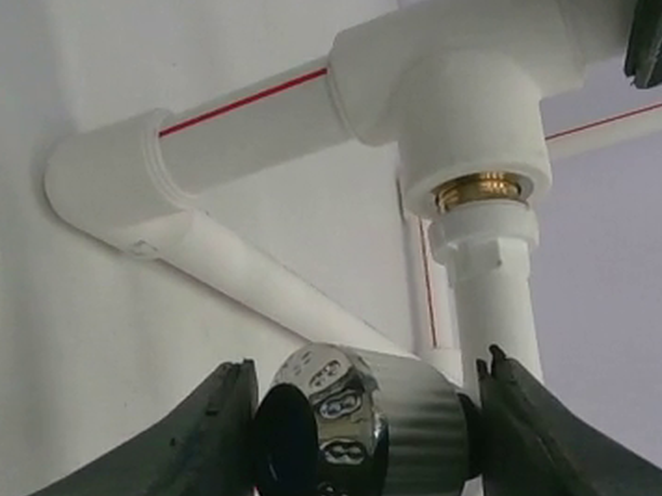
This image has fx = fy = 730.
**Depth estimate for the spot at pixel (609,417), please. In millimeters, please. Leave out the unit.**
709

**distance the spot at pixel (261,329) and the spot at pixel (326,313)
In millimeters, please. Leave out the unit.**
39

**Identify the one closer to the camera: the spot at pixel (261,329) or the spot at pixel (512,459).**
spot at pixel (512,459)

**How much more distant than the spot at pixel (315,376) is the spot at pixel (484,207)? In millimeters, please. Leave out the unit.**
41

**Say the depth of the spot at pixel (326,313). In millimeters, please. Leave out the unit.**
375

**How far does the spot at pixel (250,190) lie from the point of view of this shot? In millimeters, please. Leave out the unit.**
375

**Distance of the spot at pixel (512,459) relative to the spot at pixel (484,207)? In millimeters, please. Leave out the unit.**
75

